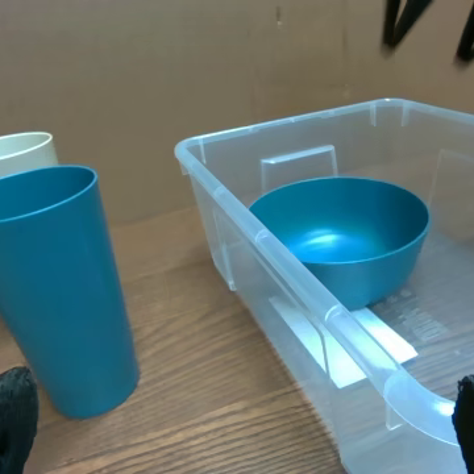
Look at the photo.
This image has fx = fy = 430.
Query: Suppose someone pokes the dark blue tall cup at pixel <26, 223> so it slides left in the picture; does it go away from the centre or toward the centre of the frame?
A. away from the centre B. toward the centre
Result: A.
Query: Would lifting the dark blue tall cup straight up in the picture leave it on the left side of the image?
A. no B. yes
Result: B.
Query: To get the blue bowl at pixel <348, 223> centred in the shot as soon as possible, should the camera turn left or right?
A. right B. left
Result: A.
